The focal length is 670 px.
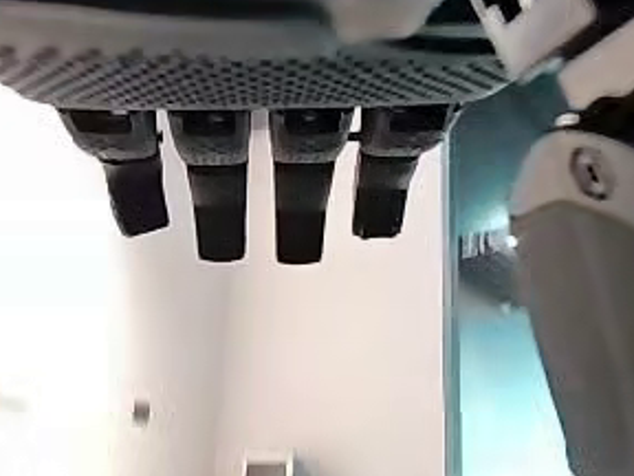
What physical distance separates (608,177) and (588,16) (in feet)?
0.040

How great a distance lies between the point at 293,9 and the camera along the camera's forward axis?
0.061 meters

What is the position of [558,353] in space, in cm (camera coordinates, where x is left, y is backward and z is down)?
(-2.4, -6.8, 1.2)

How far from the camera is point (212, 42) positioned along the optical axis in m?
0.068

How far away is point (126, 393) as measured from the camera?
181.5cm

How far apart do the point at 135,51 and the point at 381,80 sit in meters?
0.026

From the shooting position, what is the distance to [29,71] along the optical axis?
0.074 metres

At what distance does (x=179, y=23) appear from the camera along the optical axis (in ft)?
0.209

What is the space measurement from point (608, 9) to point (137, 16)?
0.038 metres

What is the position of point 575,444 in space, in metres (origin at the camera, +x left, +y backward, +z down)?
(-0.027, -0.070, 0.022)

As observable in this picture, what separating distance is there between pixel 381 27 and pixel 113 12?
0.024 m

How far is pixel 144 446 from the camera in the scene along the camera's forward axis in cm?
181.3

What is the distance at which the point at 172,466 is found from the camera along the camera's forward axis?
1.870m

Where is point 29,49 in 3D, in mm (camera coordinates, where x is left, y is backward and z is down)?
(29, -69, -18)

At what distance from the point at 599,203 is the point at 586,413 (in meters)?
0.022

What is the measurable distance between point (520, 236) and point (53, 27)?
48mm

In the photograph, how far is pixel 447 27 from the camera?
0.212ft

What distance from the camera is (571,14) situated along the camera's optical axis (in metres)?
0.056
